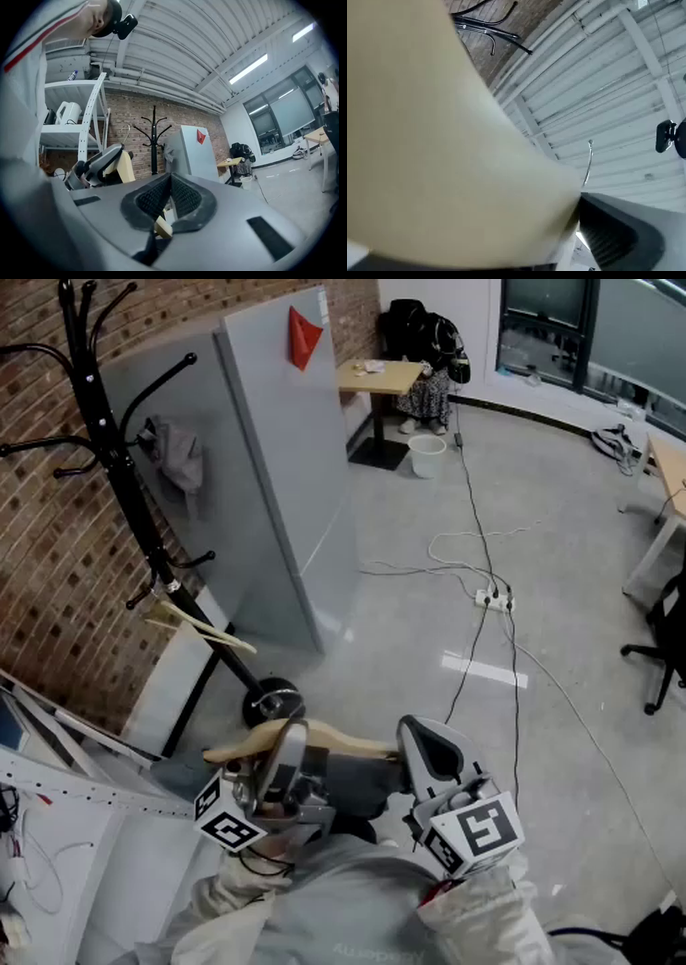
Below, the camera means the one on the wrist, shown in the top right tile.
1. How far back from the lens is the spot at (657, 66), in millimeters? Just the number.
750
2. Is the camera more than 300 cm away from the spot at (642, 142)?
no
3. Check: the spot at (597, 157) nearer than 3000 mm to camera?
yes
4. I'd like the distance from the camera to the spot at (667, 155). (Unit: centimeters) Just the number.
109.9
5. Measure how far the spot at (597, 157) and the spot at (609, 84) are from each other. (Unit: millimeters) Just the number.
1146
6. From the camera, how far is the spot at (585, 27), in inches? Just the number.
36.7
